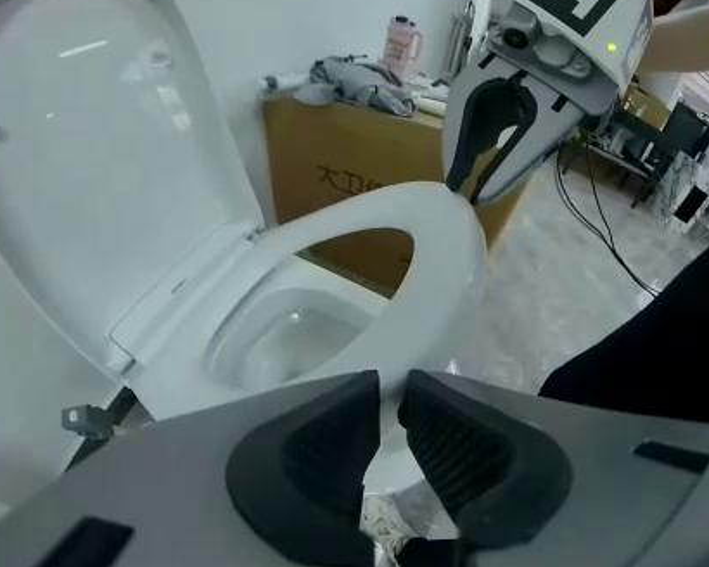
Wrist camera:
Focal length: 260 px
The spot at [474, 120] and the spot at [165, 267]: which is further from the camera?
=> the spot at [165, 267]
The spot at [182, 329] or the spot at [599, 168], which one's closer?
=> the spot at [182, 329]
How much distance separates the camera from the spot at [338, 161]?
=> 729 mm
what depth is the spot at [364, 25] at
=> 881 mm
